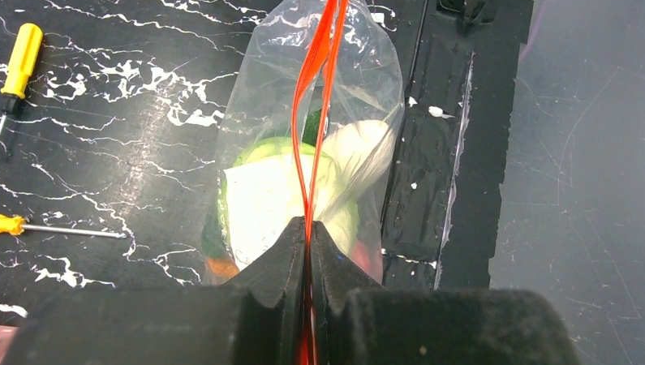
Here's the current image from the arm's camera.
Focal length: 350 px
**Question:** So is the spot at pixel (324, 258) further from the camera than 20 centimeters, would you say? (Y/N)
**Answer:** N

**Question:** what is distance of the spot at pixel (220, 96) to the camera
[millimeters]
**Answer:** 375 millimeters

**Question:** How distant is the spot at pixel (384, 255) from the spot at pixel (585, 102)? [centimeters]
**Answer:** 30.3 centimeters

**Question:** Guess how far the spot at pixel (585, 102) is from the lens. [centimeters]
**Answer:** 41.5 centimeters

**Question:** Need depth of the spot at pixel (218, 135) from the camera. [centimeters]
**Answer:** 36.4 centimeters

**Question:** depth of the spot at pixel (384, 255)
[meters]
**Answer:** 0.359 meters

